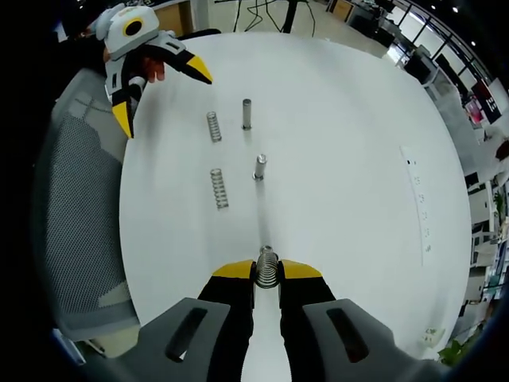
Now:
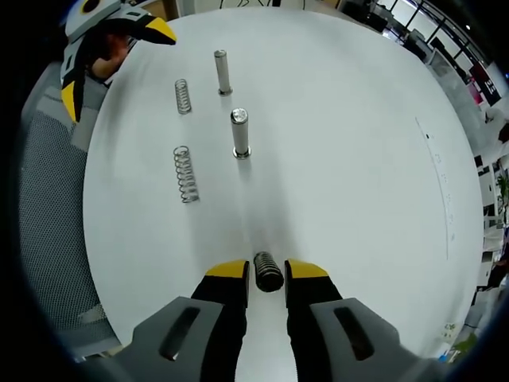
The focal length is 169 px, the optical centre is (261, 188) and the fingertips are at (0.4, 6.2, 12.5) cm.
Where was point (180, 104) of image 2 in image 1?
[211, 132]
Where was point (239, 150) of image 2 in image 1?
[257, 174]
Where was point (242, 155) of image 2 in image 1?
[259, 178]
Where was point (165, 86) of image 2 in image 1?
[196, 112]
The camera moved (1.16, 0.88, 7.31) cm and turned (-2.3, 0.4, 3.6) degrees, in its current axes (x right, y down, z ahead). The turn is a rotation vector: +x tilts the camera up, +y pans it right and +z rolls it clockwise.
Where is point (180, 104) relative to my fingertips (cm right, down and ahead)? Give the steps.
Same point in image 1: (211, 132)
Lens distortion: too large to triangulate
Depth by eye ≈ 16.5 cm
Right of the camera ≈ -9.6 cm
Down from the camera ≈ -9.9 cm
Offset = (right, down, depth) - fingertips = (-9.6, -9.9, 16.5) - (0.4, 6.2, 12.5) = (-10.0, -16.1, 4.0) cm
Would closing now pinch that exact spot? no
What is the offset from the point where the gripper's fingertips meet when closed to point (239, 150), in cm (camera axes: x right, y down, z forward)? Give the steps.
Same point in image 1: (257, 174)
Lens distortion: too large to triangulate
Depth by eye ≈ 14.5 cm
Right of the camera = (x - centre x) × depth / focal length = (239 - 261) × 14.5 / 169 = -1.9 cm
Down from the camera = (y - centre y) × depth / focal length = (150 - 188) × 14.5 / 169 = -3.3 cm
Offset = (right, down, depth) - fingertips = (-1.9, -3.3, 14.5) - (0.4, 6.2, 12.5) = (-2.3, -9.5, 2.0) cm
Would closing now pinch that exact spot? no
